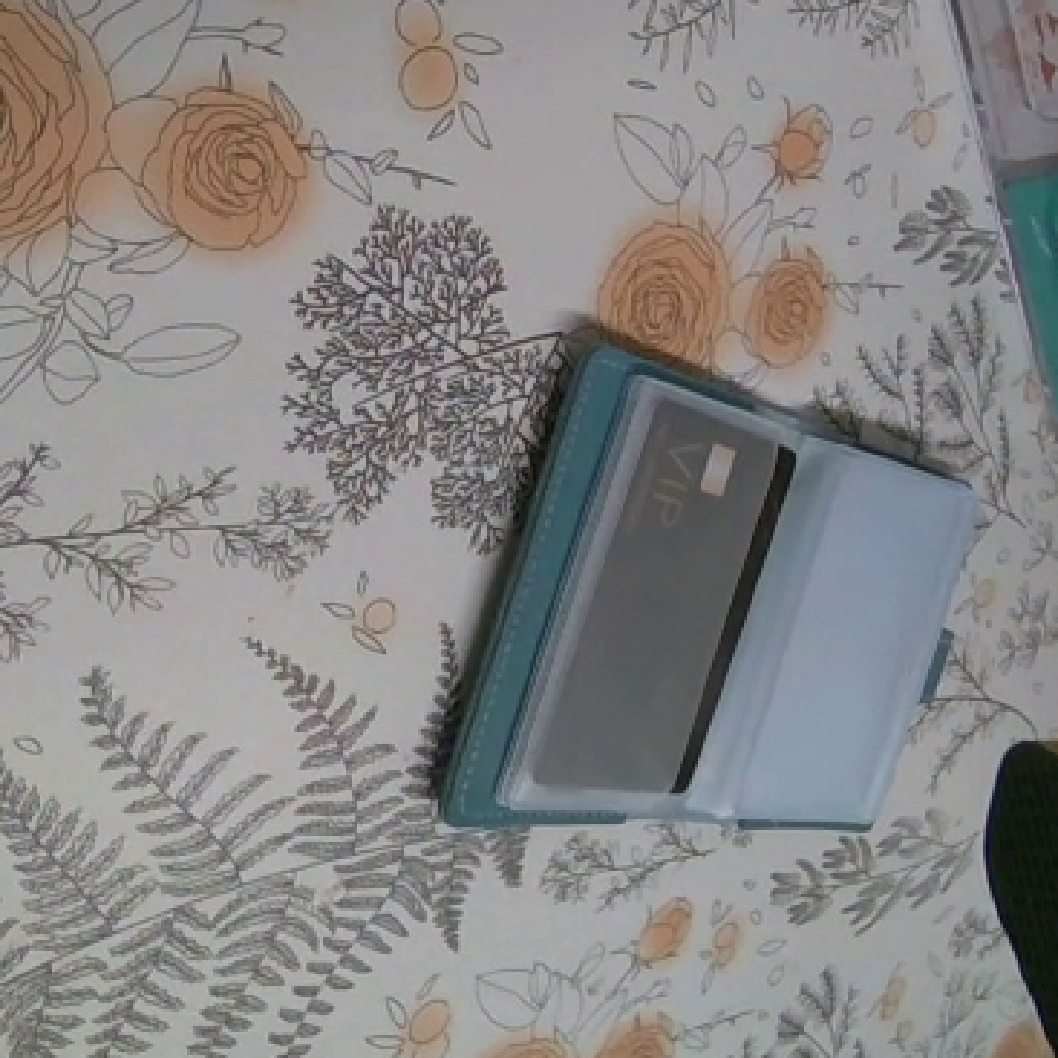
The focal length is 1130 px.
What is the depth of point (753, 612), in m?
0.265
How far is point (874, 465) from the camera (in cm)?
27.6
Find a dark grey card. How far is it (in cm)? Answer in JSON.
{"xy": [670, 595], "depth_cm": 24.8}
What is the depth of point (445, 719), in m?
0.233
